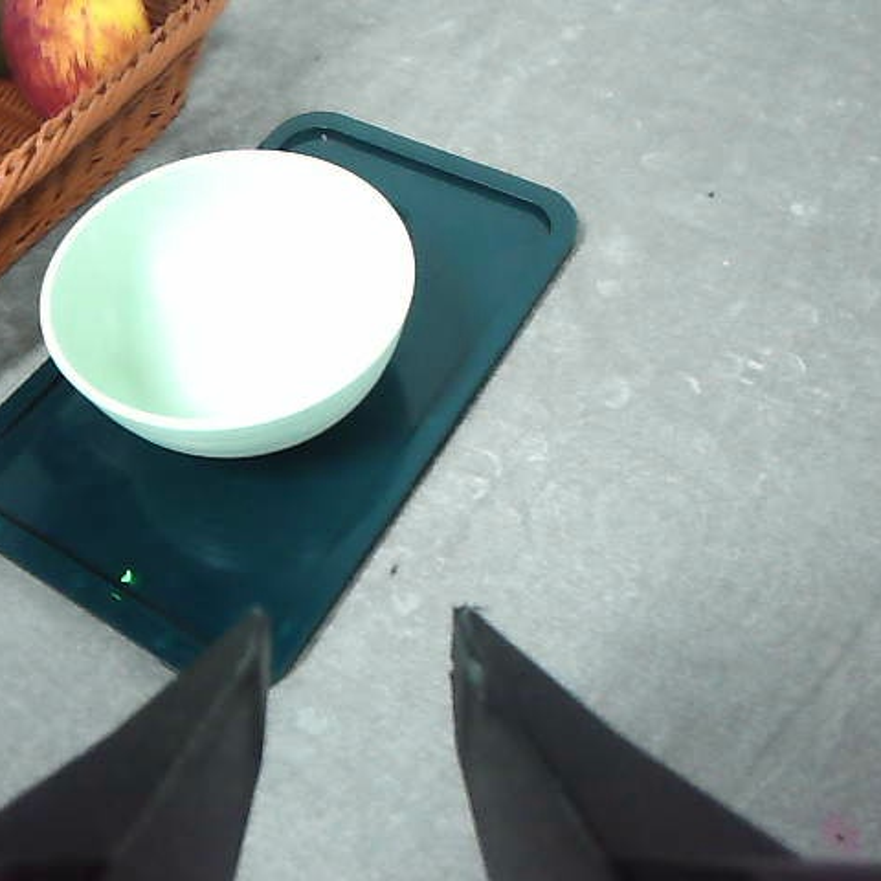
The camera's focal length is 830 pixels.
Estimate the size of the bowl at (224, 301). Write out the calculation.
Actual span ≈ 13.0 cm
Edges: (41, 303), (410, 303)
Span in the image = 410 - 41 = 369 px
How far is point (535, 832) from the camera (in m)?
0.08
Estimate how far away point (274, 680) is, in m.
0.28
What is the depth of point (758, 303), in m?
0.36
